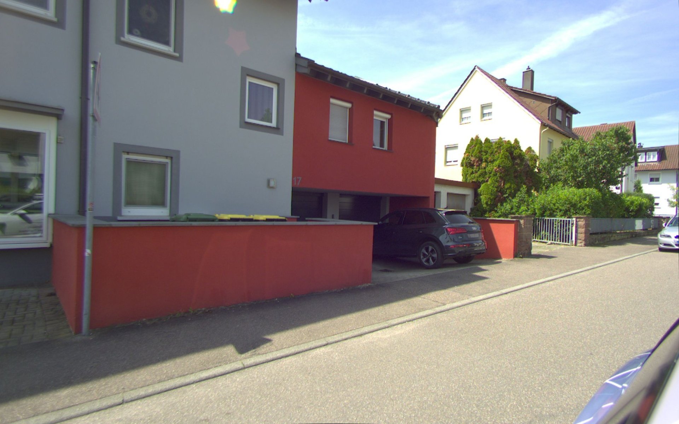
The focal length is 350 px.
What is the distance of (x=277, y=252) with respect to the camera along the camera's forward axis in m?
5.47

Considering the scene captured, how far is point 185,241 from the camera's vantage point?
465cm

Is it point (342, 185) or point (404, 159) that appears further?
point (404, 159)

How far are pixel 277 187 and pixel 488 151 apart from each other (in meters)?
12.8

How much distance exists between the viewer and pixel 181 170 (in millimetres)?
7250

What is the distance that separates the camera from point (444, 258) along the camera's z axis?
9.37 m

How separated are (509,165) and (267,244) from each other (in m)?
14.9

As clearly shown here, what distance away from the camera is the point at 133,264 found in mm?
4274

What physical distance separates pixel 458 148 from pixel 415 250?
17284mm

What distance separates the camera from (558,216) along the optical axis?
15090mm

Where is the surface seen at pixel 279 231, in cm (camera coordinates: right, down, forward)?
(-87, 36, 549)

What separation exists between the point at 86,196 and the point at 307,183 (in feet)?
15.8

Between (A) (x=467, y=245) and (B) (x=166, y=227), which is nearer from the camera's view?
(B) (x=166, y=227)

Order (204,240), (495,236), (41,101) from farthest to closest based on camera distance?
(495,236)
(41,101)
(204,240)

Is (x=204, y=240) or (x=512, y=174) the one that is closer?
(x=204, y=240)

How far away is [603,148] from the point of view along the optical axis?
15987 millimetres

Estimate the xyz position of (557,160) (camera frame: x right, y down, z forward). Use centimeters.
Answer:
(1108, -226, 1751)

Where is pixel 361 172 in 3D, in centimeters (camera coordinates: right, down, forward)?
(79, -103, 1054)

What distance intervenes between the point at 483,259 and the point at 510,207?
7070mm

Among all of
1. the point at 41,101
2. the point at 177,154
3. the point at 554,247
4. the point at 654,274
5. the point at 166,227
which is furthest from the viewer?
the point at 554,247

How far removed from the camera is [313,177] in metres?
9.40

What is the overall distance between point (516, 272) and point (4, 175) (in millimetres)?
11766

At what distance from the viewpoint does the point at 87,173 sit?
6153 mm
